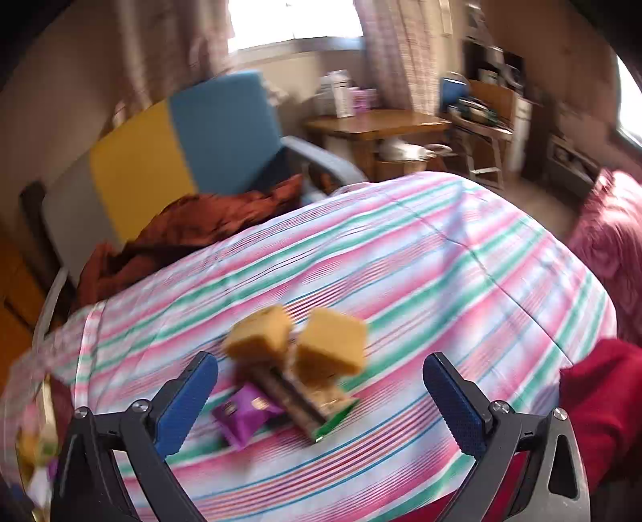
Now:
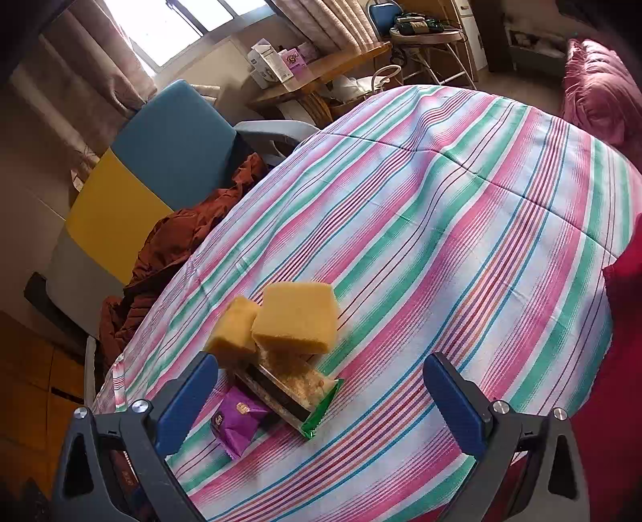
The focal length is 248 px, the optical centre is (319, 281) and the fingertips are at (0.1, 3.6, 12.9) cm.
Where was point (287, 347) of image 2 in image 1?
[315, 362]
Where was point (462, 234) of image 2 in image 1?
[468, 318]
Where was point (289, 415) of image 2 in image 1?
[306, 419]
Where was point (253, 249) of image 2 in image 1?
[290, 267]
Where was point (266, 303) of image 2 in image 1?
[309, 321]
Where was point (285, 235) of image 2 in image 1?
[324, 266]
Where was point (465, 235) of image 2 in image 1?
[470, 320]
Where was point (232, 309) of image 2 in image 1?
[273, 315]
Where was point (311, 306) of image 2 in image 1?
[350, 336]
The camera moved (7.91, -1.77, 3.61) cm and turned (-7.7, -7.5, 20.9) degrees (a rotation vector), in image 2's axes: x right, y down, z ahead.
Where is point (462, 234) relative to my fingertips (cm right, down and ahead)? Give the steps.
Same point in image 1: (468, 318)
Lens distortion: too large to triangulate
Depth by eye ≈ 18.5 cm
Right of the camera ≈ 12.2 cm
Down from the camera ≈ -4.1 cm
Offset = (right, down, depth) - fingertips = (12.2, -4.1, 18.5) - (0.1, 3.6, 12.9) = (12.1, -7.7, 5.6) cm
Between the fingers? no
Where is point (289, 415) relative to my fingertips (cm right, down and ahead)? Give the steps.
Same point in image 1: (306, 419)
Lens distortion: too large to triangulate
Depth by eye ≈ 17.5 cm
Right of the camera ≈ -2.4 cm
Down from the camera ≈ 10.6 cm
Offset = (right, down, depth) - fingertips = (-2.4, 10.6, 17.5) - (0.1, 3.6, 12.9) = (-2.5, 7.0, 4.6) cm
Between the fingers? no
